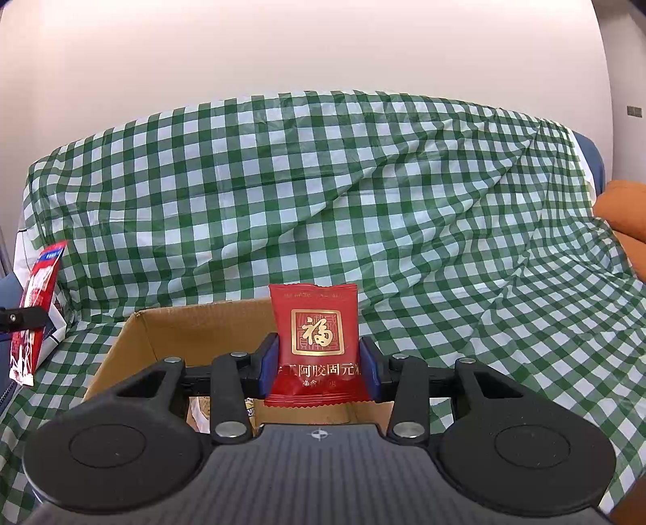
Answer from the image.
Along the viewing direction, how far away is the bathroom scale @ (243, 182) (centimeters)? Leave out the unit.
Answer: bathroom scale not visible
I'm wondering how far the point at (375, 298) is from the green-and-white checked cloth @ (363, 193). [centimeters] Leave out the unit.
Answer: 22.8
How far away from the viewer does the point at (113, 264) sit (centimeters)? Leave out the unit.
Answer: 54.5
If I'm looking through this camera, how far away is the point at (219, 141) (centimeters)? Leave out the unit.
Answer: 57.1
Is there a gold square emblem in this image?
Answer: yep
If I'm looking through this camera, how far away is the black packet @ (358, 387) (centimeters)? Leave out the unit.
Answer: not in the image
